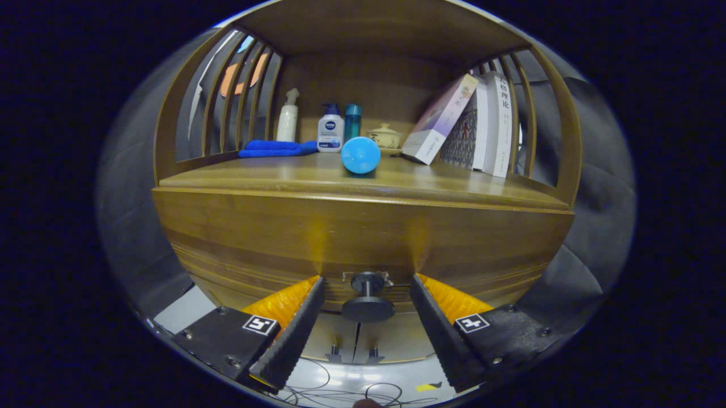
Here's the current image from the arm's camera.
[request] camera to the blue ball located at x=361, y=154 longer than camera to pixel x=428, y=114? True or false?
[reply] false
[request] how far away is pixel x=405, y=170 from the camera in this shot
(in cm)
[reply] 18.6 centimeters, roughly.
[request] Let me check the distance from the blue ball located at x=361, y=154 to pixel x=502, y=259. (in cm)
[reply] That's roughly 17.1 centimeters.
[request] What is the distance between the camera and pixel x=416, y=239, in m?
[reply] Depth: 0.118 meters.
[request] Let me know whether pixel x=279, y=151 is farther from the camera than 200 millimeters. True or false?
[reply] true
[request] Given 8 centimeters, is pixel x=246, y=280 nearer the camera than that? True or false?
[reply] false
